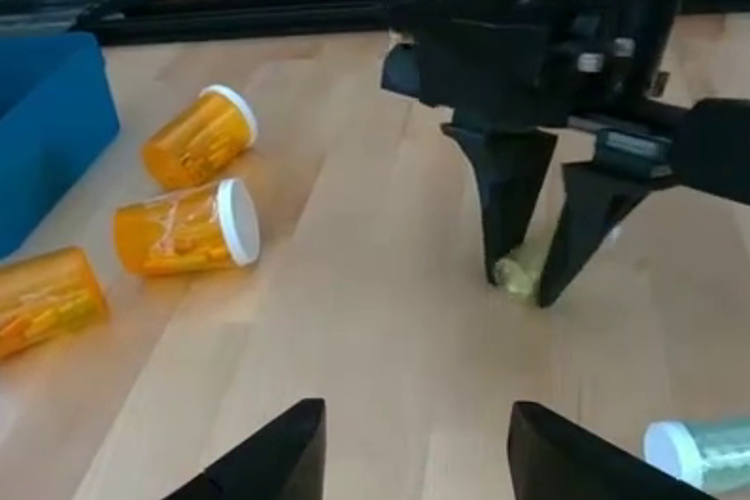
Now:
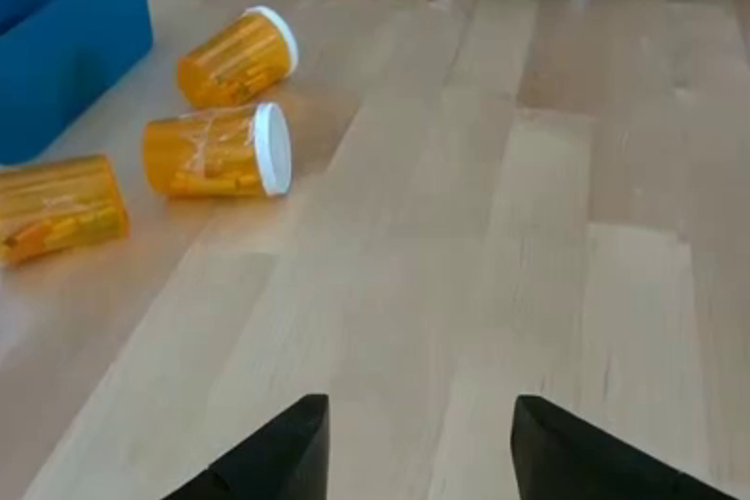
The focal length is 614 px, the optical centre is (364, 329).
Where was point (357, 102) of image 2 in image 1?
[318, 165]
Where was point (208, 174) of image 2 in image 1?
[179, 251]
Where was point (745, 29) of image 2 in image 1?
[681, 53]
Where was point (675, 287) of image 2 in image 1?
[637, 312]
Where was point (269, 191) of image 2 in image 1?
[239, 262]
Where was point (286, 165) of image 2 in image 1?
[253, 235]
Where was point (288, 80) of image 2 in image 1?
[249, 149]
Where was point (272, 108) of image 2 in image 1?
[235, 183]
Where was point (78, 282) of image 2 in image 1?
[62, 370]
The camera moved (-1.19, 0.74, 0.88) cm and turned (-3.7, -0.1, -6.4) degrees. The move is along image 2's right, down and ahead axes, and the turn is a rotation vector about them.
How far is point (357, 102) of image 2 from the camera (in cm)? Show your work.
Same point in image 1: (318, 165)
Lens distortion: small
With the camera's turn undone = (318, 165) rotated by (3.7, 0.1, 6.4) degrees = (339, 118)
Parallax in x = 339 − 357 = -18 px
Pixels from centre = 339 − 364 = -25 px
Depth = (focal length × move right − pixels from centre × move ahead) / parallax = (614 × (-1.19) − (-25) × 0.88) / (-18) = (-730.66 − (-22)) / (-18) = -708.66 / (-18) = 39.4 cm
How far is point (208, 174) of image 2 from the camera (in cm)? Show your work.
Same point in image 1: (179, 251)
Lens distortion: small
With the camera's turn undone = (179, 251) rotated by (3.7, 0.1, 6.4) degrees = (190, 190)
Parallax in x = 190 − 208 = -18 px
Pixels from centre = 190 − 364 = -174 px
Depth = (focal length × move right − pixels from centre × move ahead) / parallax = (614 × (-1.19) − (-174) × 0.88) / (-18) = (-730.66 − (-153.12)) / (-18) = -577.54 / (-18) = 32.1 cm
